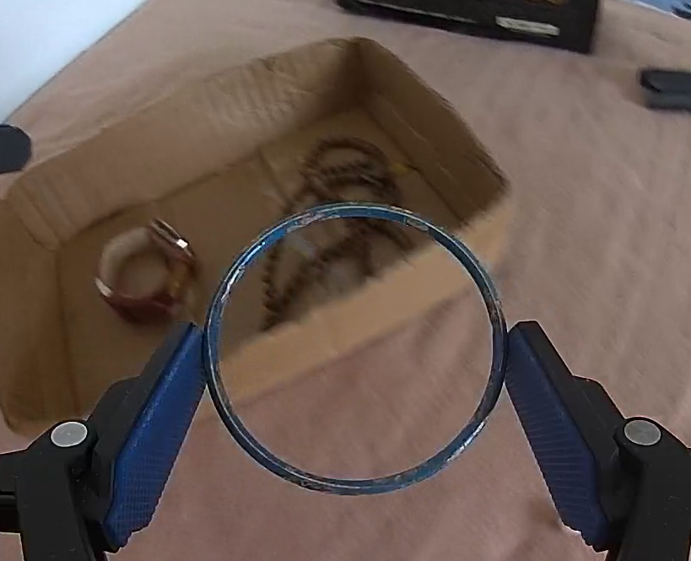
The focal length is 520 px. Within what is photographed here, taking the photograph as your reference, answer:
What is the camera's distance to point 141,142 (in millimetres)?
299

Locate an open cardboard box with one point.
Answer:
(232, 93)

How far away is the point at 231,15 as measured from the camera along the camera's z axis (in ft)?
1.478

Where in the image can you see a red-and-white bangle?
[148,283]

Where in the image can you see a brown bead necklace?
[342, 173]

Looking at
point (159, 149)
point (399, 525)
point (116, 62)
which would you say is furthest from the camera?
point (116, 62)

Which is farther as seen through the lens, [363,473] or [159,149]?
[159,149]

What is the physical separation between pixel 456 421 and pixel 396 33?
0.318 metres

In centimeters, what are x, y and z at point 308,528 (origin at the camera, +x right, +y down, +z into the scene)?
(-1.7, 11.3, 21.6)

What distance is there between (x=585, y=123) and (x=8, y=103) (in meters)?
0.533

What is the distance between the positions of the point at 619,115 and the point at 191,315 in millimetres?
310

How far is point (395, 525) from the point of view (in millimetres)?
211

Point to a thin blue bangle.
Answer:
(485,299)

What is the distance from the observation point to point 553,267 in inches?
10.47

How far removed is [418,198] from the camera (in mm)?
296

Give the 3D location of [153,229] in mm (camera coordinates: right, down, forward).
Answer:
(-111, -26, 284)

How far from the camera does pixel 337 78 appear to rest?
32.2 cm

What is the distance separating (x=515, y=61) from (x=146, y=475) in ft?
1.250

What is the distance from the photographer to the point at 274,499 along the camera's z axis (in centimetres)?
22.5

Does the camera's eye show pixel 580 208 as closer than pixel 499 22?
Yes

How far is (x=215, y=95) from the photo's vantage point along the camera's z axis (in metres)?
0.302
